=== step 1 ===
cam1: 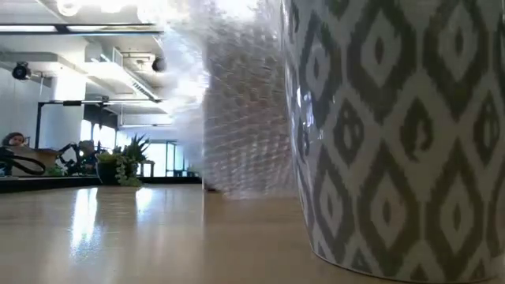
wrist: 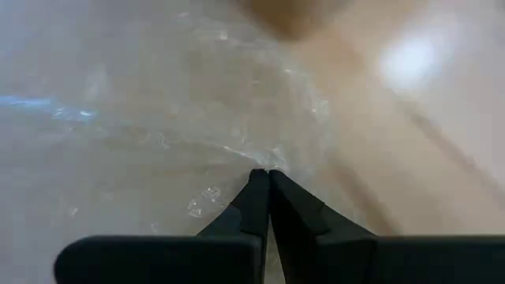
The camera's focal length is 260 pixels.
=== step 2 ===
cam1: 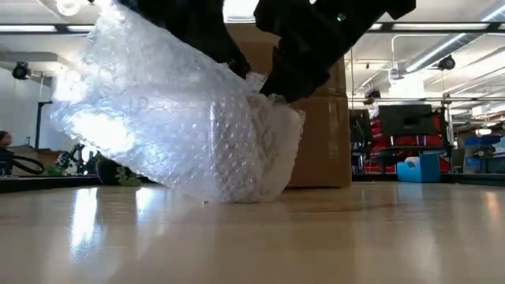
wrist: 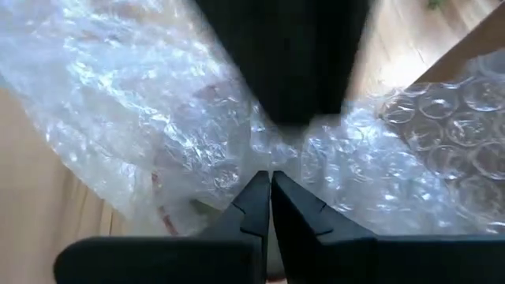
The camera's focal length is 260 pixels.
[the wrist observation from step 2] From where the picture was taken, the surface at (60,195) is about 0.140 metres away.
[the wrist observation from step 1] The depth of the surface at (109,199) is 0.109 metres.
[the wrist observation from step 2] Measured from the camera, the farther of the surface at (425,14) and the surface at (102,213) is the surface at (425,14).
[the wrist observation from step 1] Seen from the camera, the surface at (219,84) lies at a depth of 0.127 metres.
